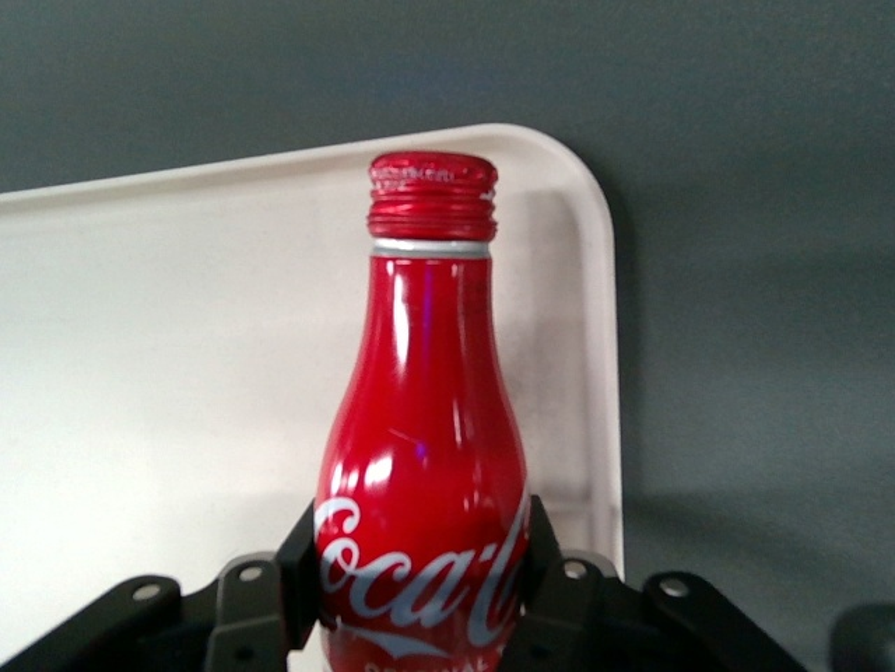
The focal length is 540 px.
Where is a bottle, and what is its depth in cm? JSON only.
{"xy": [421, 504], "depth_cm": 11.1}
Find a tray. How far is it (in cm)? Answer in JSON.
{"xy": [182, 307], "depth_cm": 20.4}
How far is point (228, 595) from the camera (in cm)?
9.9
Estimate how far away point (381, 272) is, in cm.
11.7
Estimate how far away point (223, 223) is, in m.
0.196
